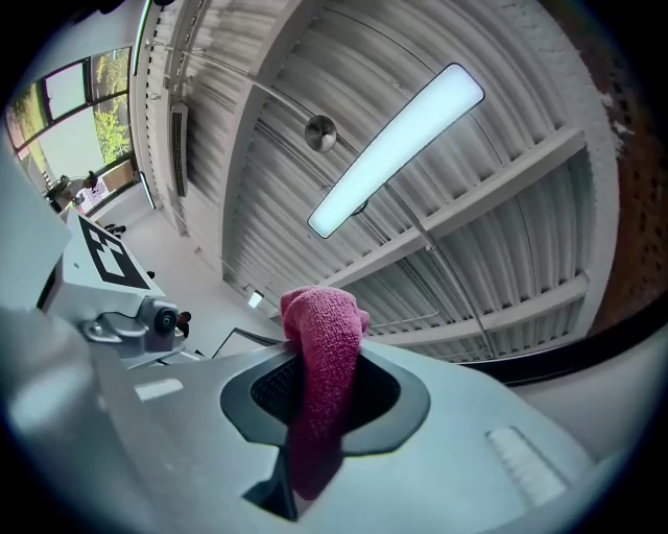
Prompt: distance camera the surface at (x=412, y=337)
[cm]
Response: 201.7 centimeters

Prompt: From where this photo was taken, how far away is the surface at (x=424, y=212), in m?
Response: 1.025 meters

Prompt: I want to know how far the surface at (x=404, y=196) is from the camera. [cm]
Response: 101.5 centimeters

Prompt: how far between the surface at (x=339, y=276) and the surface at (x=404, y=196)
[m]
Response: 1.036 meters

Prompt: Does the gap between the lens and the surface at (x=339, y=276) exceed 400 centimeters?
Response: no

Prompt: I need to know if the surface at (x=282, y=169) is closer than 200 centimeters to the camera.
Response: yes

